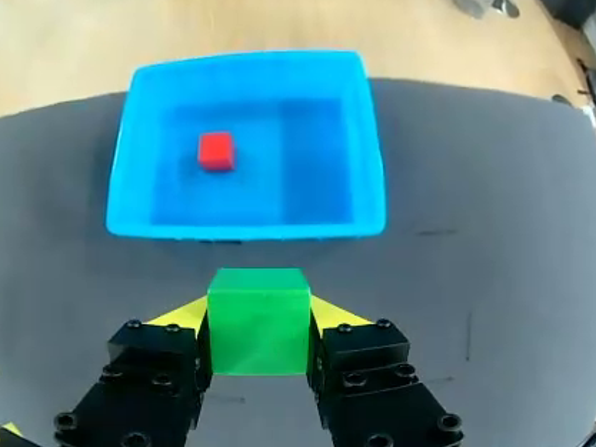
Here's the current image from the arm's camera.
**Question:** Find a green cube. Give the pixel, then the depth in inches. Not visible? Then just say "absent".
**Answer:** (256, 334), 3.8 inches

**Question:** Please tell me the depth of the surface at (149, 107) as seen from the camera. Answer in inches. Just the number.
**Answer:** 10.5

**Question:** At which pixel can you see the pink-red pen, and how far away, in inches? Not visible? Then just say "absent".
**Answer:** absent

**Question:** Which one is less deep in the scene, the surface at (422, 124) or the surface at (215, 307)?
**Answer:** surface at (215, 307)

